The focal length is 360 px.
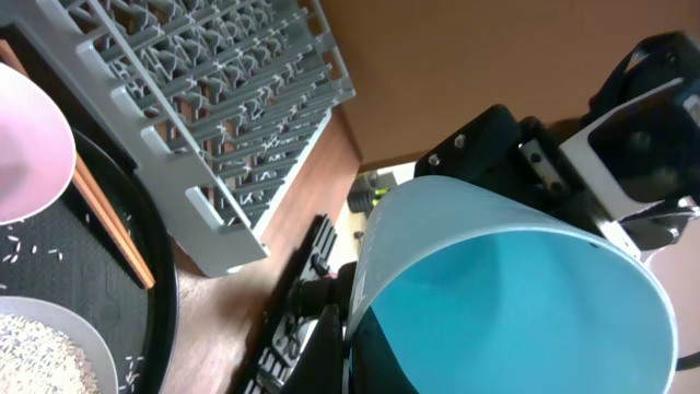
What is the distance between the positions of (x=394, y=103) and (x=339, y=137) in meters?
0.167

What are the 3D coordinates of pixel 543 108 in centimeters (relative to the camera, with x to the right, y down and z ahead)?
(45.3, -20.9, 83.2)

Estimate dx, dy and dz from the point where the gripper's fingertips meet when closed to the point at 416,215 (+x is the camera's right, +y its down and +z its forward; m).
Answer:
(0.020, -0.029, 0.009)

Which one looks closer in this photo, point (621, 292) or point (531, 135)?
point (621, 292)

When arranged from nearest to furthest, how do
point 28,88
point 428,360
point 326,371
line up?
point 326,371 → point 428,360 → point 28,88

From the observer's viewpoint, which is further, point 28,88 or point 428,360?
point 28,88

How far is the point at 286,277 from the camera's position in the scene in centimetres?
59.1

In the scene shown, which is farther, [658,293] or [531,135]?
[531,135]

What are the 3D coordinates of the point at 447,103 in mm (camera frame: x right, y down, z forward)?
(242, -234, 883)

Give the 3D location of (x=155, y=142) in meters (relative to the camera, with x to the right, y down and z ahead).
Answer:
(-0.187, -0.052, 0.339)

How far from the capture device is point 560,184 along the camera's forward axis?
0.198 metres

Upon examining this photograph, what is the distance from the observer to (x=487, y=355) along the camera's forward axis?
132 millimetres

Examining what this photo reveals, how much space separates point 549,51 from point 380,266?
0.865 metres

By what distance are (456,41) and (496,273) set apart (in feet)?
2.574

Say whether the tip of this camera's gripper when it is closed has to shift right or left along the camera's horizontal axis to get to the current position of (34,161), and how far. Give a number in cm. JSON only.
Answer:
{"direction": "left", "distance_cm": 25.1}

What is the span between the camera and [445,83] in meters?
0.858

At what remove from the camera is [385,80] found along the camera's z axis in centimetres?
88.9

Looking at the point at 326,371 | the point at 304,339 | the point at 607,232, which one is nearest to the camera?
the point at 326,371

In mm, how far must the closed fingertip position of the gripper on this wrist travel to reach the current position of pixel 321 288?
470

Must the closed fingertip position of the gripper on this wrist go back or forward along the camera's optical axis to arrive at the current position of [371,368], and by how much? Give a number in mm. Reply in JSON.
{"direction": "back", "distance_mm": 34}

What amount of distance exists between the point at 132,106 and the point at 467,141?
297 millimetres

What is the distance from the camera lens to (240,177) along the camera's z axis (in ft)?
1.670

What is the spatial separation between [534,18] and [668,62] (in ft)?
2.143

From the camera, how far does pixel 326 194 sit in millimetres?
779

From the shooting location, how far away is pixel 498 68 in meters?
0.809

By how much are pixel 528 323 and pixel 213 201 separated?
32.5cm

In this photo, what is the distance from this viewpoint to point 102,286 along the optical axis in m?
0.328
